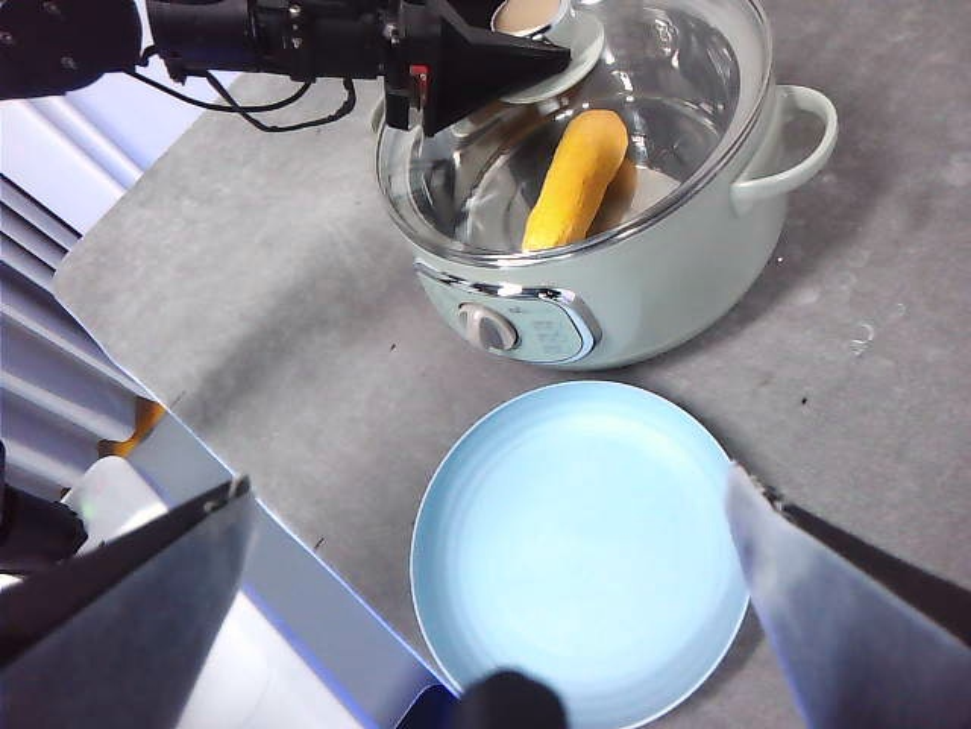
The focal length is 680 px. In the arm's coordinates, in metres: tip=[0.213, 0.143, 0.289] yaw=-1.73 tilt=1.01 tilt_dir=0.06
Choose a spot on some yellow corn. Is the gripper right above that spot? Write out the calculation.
Yellow corn: pixel (577, 176)
Spot straight below the gripper: (660, 704)
Error right in the picture: about -0.006 m
Error up in the picture: about 0.295 m
Picture right, in the arm's axes = (cos(yaw), sin(yaw)) = (cos(-1.73), sin(-1.73)) = (-0.159, -0.987)
Picture up, in the arm's axes = (-sin(yaw), cos(yaw)) = (0.987, -0.159)
Move = error right * picture right + error up * picture up = -0.006 * (-0.159, -0.987) + 0.295 * (0.987, -0.159) = (0.292, -0.041) m
Target = tip + move = (0.213, 0.143) + (0.292, -0.041) = (0.505, 0.102) m
Distance to move = sqrt(0.292^2 + (-0.041)^2) = 0.295 m
Lined up (within 0.02 m)? 0.295 >= 0.02, so no
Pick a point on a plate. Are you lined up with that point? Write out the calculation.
Plate: pixel (577, 545)
Spot straight below the gripper: (660, 704)
Error right in the picture: about -0.038 m
Error up in the picture: about 0.088 m
Picture right, in the arm's axes = (cos(yaw), sin(yaw)) = (cos(-1.73), sin(-1.73)) = (-0.159, -0.987)
Picture up, in the arm's axes = (-sin(yaw), cos(yaw)) = (0.987, -0.159)
Move = error right * picture right + error up * picture up = -0.038 * (-0.159, -0.987) + 0.088 * (0.987, -0.159) = (0.093, 0.024) m
Target = tip + move = (0.213, 0.143) + (0.093, 0.024) = (0.306, 0.167) m
Distance to move = sqrt(0.093^2 + 0.024^2) = 0.096 m
Lined up (within 0.02 m)? 0.096 >= 0.02, so no
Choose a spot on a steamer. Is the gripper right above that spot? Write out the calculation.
Steamer: pixel (683, 287)
Spot straight below the gripper: (660, 704)
Error right in the picture: about 0.046 m
Error up in the picture: about 0.197 m
Picture right, in the arm's axes = (cos(yaw), sin(yaw)) = (cos(-1.73), sin(-1.73)) = (-0.159, -0.987)
Picture up, in the arm's axes = (-sin(yaw), cos(yaw)) = (0.987, -0.159)
Move = error right * picture right + error up * picture up = 0.046 * (-0.159, -0.987) + 0.197 * (0.987, -0.159) = (0.187, -0.077) m
Target = tip + move = (0.213, 0.143) + (0.187, -0.077) = (0.400, 0.066) m
Distance to move = sqrt(0.187^2 + (-0.077)^2) = 0.202 m
Lined up (within 0.02 m)? 0.202 >= 0.02, so no
